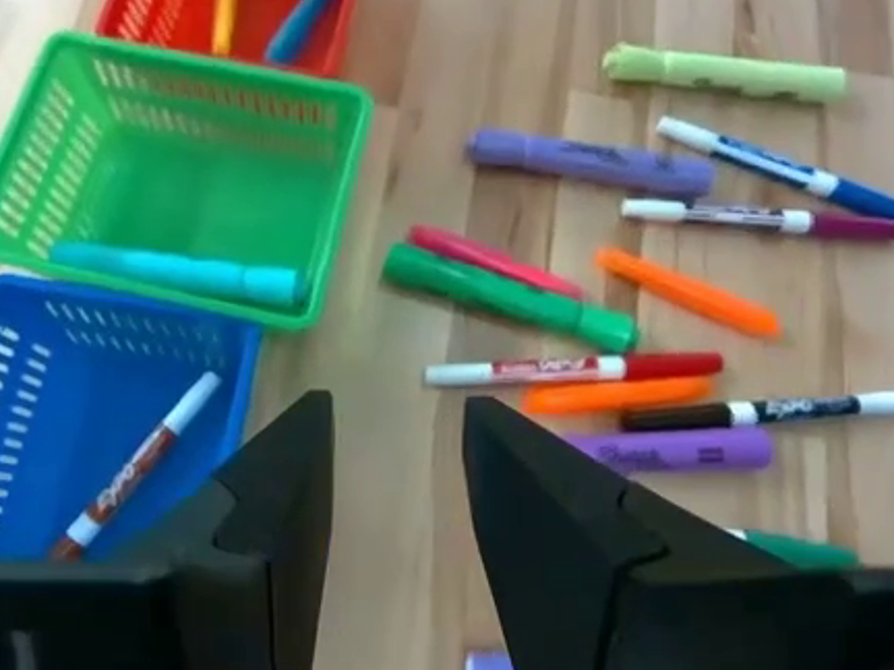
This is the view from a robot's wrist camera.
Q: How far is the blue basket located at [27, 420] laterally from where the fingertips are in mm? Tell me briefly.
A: Estimate: 153 mm to the left.
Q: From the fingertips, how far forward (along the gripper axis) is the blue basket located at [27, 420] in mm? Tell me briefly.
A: 165 mm forward.
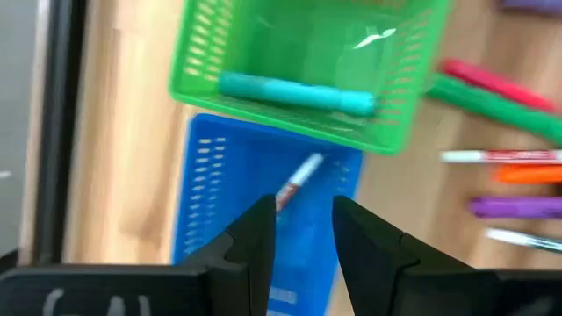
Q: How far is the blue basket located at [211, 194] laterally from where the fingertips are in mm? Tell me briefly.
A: Estimate: 68 mm to the left.
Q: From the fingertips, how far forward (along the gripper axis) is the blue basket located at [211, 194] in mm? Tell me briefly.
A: 110 mm forward.
